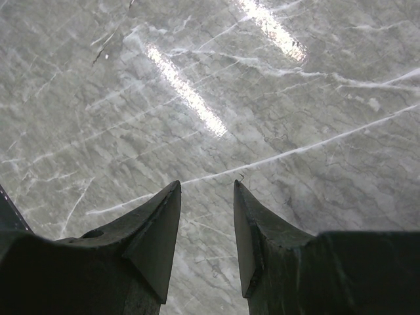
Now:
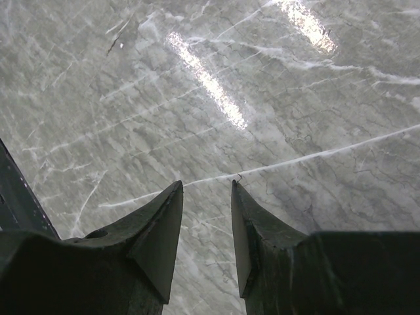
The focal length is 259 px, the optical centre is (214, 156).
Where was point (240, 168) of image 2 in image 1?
[224, 168]
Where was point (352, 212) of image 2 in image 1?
[326, 201]
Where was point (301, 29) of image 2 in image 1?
[274, 41]
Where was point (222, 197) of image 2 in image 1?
[209, 196]
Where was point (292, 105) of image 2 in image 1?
[269, 108]
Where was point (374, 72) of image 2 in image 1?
[337, 77]
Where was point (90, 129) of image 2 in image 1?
[76, 138]
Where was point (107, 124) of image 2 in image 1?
[93, 132]
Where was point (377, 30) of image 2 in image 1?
[337, 42]
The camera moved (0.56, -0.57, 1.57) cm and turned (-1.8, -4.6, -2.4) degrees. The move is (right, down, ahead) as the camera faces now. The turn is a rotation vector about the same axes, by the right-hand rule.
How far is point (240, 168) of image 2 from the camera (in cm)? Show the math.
Same point in image 1: (224, 168)
Lens distortion: small
Corrected for the turn = (224, 168) rotated by (1.8, 4.6, 2.4) degrees = (245, 161)
Parallax in y = 161 - 168 = -7 px, too small to triangulate
Depth by eye: about 20.3 cm
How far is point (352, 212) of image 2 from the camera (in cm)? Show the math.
Same point in image 1: (326, 201)
Lens distortion: small
Corrected for the turn = (326, 201) rotated by (1.8, 4.6, 2.4) degrees = (349, 199)
Parallax in y = 199 - 212 = -13 px
Pixels from centre = 199 - 156 = 43 px
Depth = (focal length * move down - pixels from centre * move ahead) / parallax = (259 * (-0.57) - 43 * 1.57) / (-13) = (-147.63 - 67.51) / (-13) = -215.14 / (-13) = 16.5 cm
